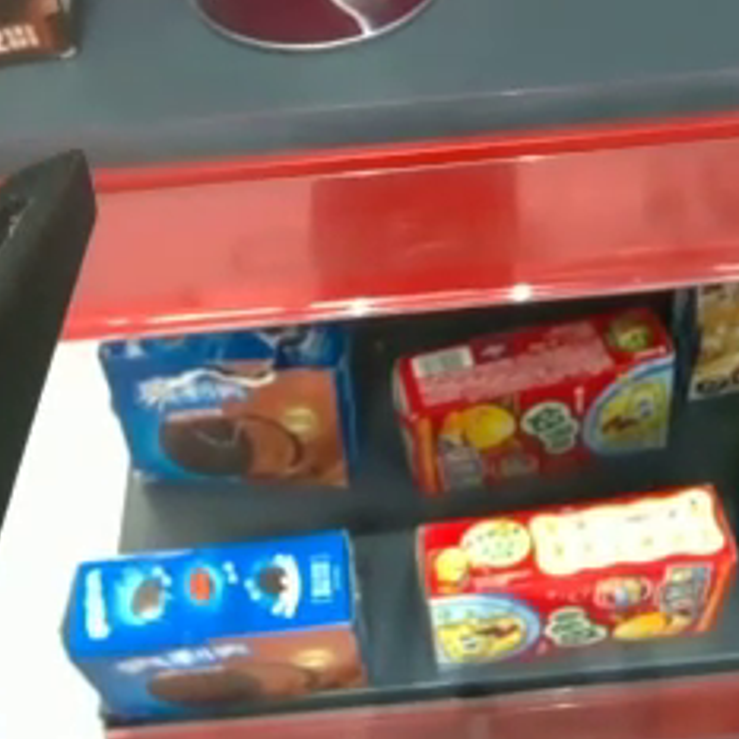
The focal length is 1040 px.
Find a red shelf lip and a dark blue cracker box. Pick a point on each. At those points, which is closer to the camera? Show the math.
Red shelf lip: at (372, 229), depth ≈ 23.8 cm
Dark blue cracker box: at (210, 626), depth ≈ 49.0 cm
Comparison: 23.8 < 49.0
Closer: red shelf lip
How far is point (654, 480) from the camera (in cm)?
62.8
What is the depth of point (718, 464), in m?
0.63
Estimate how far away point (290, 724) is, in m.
0.55
